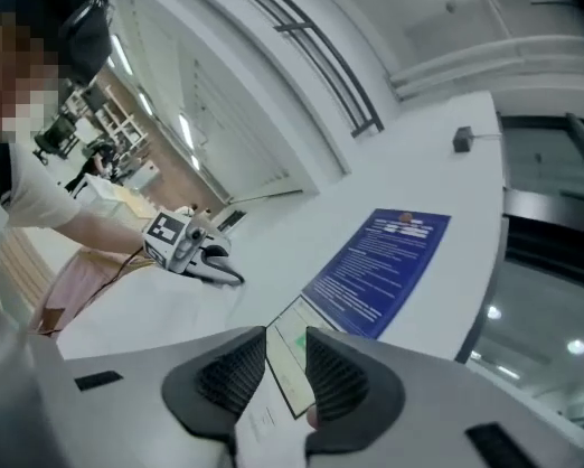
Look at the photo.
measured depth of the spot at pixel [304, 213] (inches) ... 45.1
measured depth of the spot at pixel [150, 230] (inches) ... 9.2
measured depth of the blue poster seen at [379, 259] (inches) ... 19.0
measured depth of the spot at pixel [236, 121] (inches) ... 73.0
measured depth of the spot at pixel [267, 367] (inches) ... 15.4
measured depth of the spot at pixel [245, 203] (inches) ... 144.7
